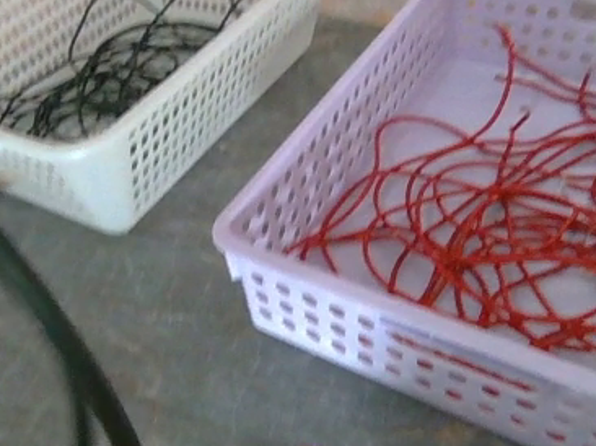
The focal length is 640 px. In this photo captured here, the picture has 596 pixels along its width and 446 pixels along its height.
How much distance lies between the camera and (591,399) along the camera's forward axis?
25.2 centimetres

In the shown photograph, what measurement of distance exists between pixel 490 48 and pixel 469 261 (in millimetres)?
230

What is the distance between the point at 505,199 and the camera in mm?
415

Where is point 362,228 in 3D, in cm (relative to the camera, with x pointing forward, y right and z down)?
(41.2, 4.0, 0.4)

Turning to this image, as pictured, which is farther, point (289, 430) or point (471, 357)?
point (289, 430)

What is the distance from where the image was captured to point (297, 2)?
1.601 feet

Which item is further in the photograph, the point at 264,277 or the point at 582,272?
the point at 582,272

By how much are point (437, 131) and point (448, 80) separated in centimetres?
6.7

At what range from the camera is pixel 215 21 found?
62.1 centimetres

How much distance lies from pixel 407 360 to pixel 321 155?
139 mm

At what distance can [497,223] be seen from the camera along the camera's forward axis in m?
0.402

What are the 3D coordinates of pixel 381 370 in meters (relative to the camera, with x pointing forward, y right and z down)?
(0.321, 0.041, 0.073)

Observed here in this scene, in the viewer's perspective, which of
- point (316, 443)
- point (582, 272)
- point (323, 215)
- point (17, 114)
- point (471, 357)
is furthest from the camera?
point (17, 114)

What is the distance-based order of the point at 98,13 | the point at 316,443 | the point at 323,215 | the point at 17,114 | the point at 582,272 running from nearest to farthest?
the point at 316,443 < the point at 582,272 < the point at 323,215 < the point at 17,114 < the point at 98,13

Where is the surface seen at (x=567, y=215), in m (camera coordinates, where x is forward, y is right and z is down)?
(0.399, 0.159, -0.004)

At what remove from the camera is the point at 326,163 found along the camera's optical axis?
0.396m

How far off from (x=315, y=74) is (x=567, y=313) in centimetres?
29.8

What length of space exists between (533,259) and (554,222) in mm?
56

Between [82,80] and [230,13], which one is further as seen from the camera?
[230,13]

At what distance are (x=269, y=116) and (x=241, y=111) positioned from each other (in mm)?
26

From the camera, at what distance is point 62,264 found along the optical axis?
16.25 inches

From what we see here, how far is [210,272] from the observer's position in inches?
15.71

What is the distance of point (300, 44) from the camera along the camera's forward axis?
0.552 metres
